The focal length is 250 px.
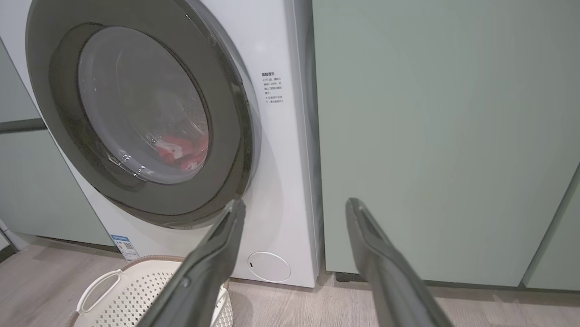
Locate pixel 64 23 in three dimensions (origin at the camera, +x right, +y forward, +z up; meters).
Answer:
(-0.396, 0.444, 0.246)

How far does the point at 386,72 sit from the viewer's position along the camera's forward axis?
0.394 metres

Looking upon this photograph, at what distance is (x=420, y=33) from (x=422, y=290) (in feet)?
1.313

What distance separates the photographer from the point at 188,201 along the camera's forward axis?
1.828 ft

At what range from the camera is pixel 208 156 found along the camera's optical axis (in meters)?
0.500

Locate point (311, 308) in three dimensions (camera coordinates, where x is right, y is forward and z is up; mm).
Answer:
(56, 612, -379)

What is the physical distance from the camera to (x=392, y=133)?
1.412 feet

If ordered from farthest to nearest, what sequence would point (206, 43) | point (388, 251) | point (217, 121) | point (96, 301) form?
point (96, 301), point (217, 121), point (206, 43), point (388, 251)

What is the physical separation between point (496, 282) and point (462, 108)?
0.419 meters

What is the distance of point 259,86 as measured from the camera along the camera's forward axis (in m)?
0.432

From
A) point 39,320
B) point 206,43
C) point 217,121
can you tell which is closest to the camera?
point 206,43

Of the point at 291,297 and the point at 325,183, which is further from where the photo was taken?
the point at 291,297

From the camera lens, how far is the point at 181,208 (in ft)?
1.858

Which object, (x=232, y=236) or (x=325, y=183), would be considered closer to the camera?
(x=232, y=236)

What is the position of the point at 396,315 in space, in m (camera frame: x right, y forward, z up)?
(0.027, 0.059, -0.039)

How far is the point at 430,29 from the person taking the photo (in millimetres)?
358

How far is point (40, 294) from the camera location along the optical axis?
75.9 cm

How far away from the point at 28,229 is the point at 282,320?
1049 millimetres

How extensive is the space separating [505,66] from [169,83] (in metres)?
0.598

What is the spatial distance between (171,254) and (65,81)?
48.9 centimetres

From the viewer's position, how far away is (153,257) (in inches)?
24.64

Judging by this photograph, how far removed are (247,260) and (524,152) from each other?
623 mm

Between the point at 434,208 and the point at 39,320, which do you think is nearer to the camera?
the point at 434,208
